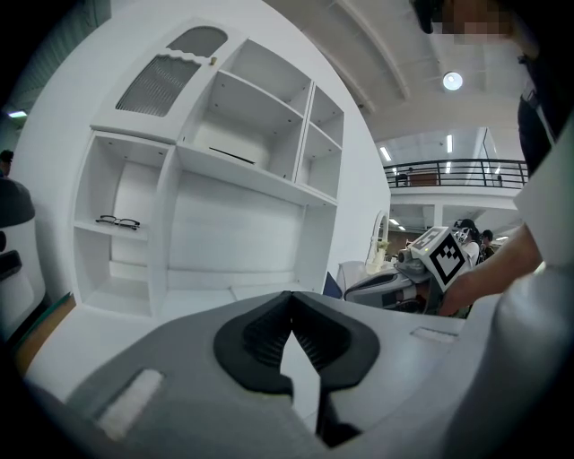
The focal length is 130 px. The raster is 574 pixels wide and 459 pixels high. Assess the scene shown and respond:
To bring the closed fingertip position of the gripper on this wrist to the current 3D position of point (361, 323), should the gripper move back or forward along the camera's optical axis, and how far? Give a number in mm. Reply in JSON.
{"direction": "back", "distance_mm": 56}

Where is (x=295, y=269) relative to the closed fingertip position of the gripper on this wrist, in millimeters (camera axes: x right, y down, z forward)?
(34, 224, 734)

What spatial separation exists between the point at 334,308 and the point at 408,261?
20.1 centimetres

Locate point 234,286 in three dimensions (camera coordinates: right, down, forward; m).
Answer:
(-0.268, 0.299, 0.611)

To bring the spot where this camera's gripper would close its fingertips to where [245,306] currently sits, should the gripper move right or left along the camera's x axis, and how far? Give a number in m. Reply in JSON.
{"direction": "left", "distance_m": 0.035}

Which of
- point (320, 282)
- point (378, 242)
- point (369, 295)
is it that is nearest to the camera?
point (369, 295)

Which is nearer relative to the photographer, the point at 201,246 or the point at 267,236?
the point at 201,246

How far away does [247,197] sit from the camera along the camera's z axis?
0.647m

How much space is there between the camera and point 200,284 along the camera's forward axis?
51.8 centimetres

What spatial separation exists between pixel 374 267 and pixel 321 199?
1398 millimetres

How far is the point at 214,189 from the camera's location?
0.551 m

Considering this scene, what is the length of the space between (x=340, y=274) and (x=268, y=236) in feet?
2.714

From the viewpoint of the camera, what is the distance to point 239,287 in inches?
24.19

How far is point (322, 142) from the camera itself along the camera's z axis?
2.091 ft

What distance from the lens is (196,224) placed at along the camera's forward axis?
0.521m

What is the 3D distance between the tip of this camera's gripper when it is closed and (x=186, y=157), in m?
0.479

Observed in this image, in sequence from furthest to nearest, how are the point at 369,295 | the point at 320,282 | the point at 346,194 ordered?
the point at 346,194
the point at 320,282
the point at 369,295

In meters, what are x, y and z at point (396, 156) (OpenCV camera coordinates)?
(3.931, -2.548, 3.842)

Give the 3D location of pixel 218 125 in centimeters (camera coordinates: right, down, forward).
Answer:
(-33.3, -47.9, 50.9)

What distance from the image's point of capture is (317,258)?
724 mm

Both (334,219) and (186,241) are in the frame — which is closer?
(186,241)

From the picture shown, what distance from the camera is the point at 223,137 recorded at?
1.759 feet

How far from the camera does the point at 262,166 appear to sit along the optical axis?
0.669 meters

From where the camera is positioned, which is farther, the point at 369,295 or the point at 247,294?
the point at 247,294

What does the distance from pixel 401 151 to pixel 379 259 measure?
4.691 metres

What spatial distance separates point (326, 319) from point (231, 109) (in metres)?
0.765

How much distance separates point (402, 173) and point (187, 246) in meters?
5.607
